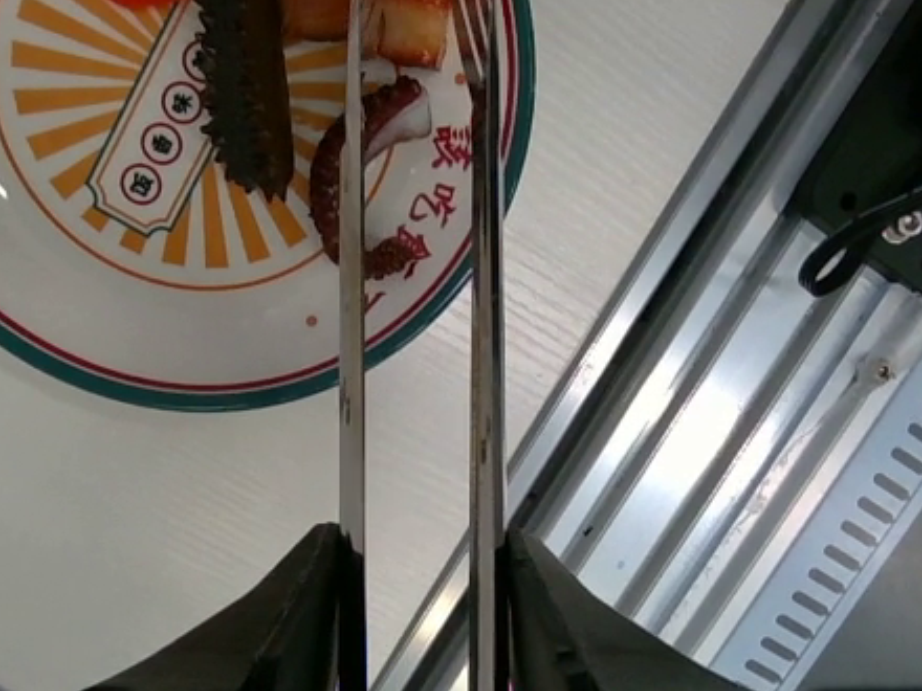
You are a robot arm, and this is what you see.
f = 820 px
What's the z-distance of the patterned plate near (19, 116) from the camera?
24.6 centimetres
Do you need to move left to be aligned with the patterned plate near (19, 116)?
yep
